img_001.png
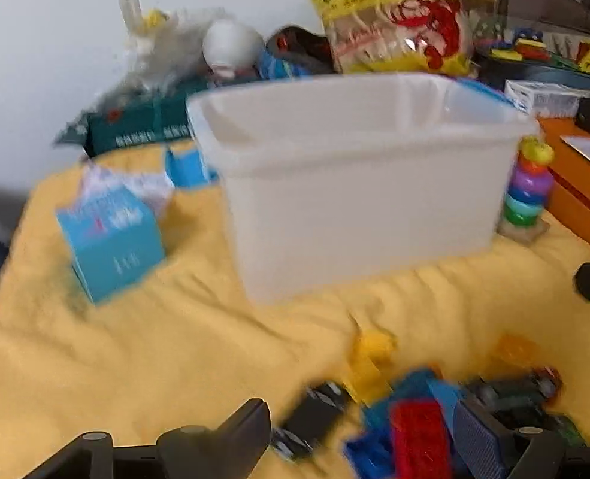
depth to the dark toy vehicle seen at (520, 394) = 8 in
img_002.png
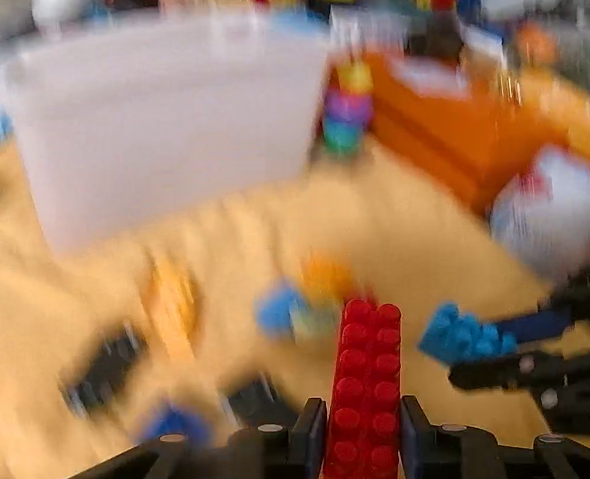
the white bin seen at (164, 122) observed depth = 11 in
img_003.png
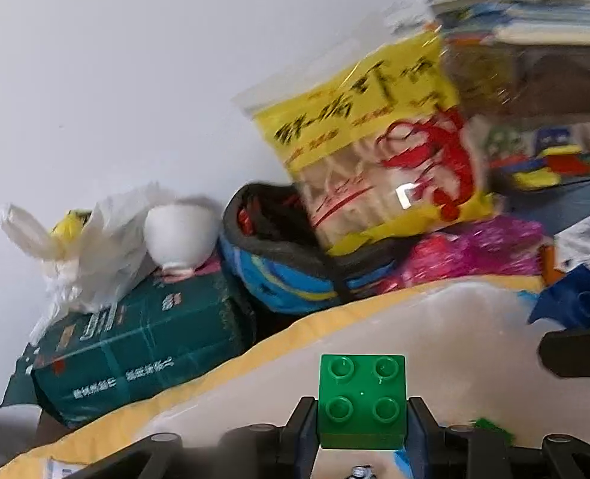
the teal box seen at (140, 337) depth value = 17 in
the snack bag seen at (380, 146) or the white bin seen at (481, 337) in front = The white bin
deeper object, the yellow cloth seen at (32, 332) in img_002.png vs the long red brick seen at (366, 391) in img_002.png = The yellow cloth
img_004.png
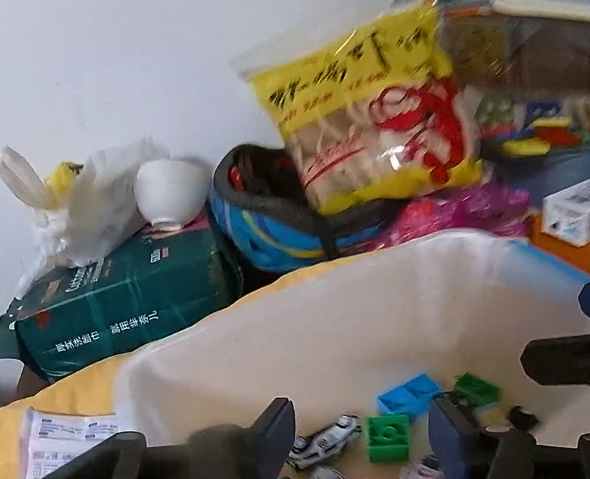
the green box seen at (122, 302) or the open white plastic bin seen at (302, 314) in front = The open white plastic bin
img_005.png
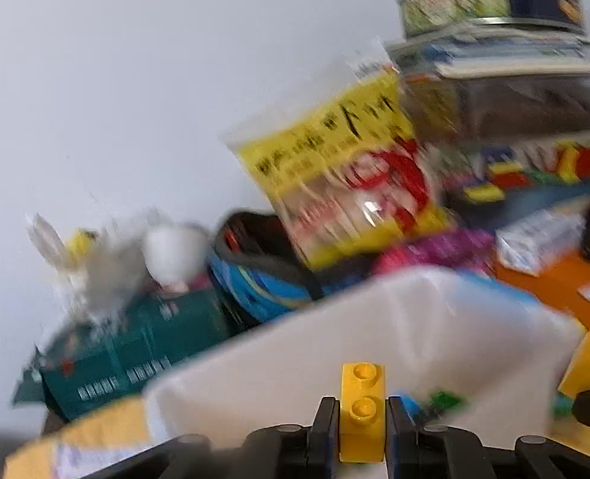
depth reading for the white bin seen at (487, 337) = 13 in
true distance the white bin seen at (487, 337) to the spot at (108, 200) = 21 in
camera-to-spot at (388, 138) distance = 22 in
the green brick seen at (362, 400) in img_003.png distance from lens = 5 in
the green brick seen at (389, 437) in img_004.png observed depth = 11 in
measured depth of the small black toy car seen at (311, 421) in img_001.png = 9 in
